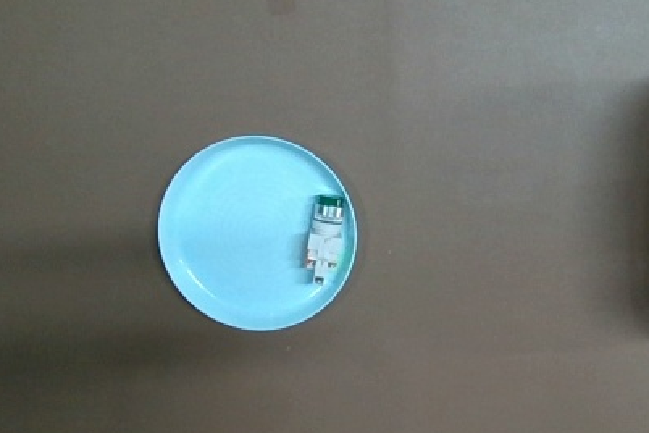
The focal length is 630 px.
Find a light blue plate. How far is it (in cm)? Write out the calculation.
Pixel: (234, 214)
Edges: (159, 233), (355, 233)
Size in pixels = 355 - 159 = 196 px
Actual size ≈ 18.5 cm
Distance = focal length * actual size / size in pixels = 630 * 18.5 / 196 = 59.5 cm
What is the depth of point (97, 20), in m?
0.555
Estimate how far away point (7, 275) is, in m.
0.606
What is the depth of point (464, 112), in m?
0.578
